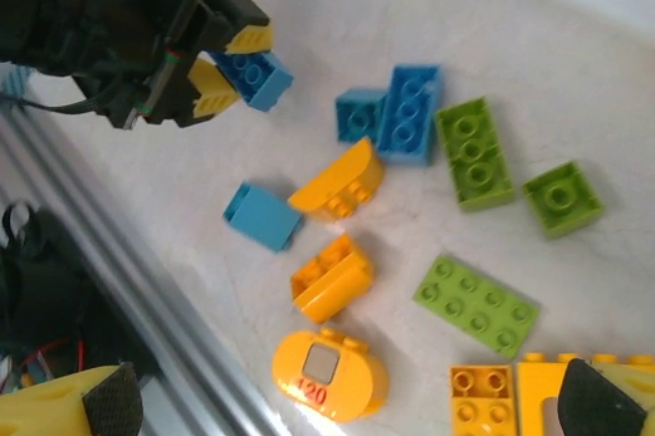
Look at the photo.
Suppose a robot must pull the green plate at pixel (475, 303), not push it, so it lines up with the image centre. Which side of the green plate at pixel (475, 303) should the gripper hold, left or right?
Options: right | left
left
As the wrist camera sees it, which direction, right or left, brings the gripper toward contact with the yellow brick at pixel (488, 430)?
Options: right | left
right
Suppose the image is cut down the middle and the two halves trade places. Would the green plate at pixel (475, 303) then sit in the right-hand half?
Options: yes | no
no
